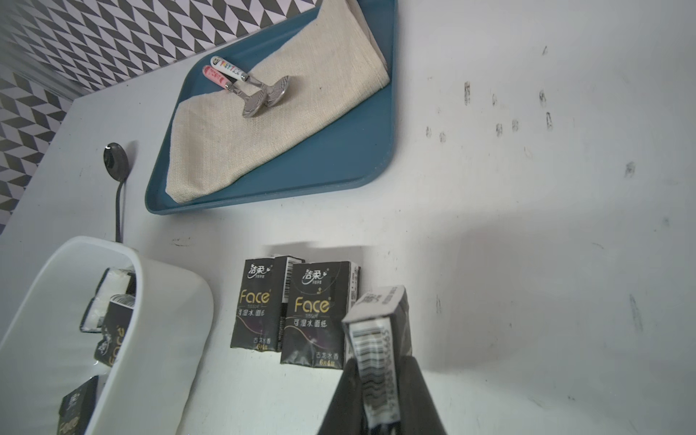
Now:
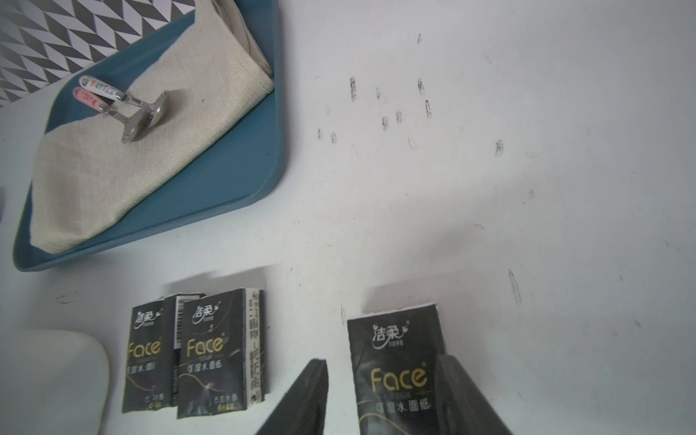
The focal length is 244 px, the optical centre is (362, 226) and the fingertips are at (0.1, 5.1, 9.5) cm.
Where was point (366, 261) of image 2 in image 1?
[467, 259]
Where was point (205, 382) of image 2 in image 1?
[309, 337]
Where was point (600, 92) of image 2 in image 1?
out of view
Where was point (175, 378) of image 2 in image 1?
[280, 328]
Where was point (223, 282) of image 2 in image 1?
[321, 253]
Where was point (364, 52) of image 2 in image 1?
[482, 58]
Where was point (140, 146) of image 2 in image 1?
[258, 122]
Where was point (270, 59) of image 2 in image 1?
[388, 57]
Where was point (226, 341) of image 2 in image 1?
[332, 305]
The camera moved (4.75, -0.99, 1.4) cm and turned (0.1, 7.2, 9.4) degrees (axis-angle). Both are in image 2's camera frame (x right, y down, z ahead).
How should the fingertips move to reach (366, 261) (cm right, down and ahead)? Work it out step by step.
Match in image 1: (467, 259)
Lens distortion: small
With the camera's turn undone = (467, 259) rotated by (-0.1, -7.2, -9.4) degrees = (436, 244)
Parallax in x = 436 − 366 = 70 px
Pixels from centre = 436 − 362 = 74 px
Depth = (focal length × move right − pixels from centre × move ahead) ÷ parallax = (244 × 4.75 − 74 × 1.4) ÷ 70 = (1159 − 103.6) ÷ 70 = 1055.4 ÷ 70 = 15.1 cm
Right of the camera = (x − centre x) × depth ÷ focal length = (366 − 362) × 15.1 ÷ 244 = 0.2 cm
Down from the camera = (y − centre y) × depth ÷ focal length = (261 − 226) × 15.1 ÷ 244 = 2.2 cm
Offset = (right, down, depth) − fingertips = (0.2, 2.2, 15.1) − (0.1, 5.1, 9.5) = (0.1, -2.9, 5.6) cm
Between the fingers? no
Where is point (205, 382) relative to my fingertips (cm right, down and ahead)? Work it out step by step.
Match in image 1: (309, 337)
Lens distortion: small
With the camera's turn undone = (309, 337) rotated by (-0.1, -7.2, -9.4) degrees = (296, 351)
Parallax in x = 296 − 205 = 91 px
Pixels from centre = 296 − 362 = -66 px
Depth = (focal length × move right − pixels from centre × move ahead) ÷ parallax = (244 × 4.75 − (-66) × 1.4) ÷ 91 = (1159 − (-92.4)) ÷ 91 = 1251.4 ÷ 91 = 13.8 cm
Right of the camera ≈ -9.0 cm
Down from the camera ≈ 8.4 cm
Offset = (right, down, depth) − fingertips = (-9.0, 8.4, 13.8) − (0.1, 5.1, 9.5) = (-9.1, 3.3, 4.3) cm
Between the fingers? no
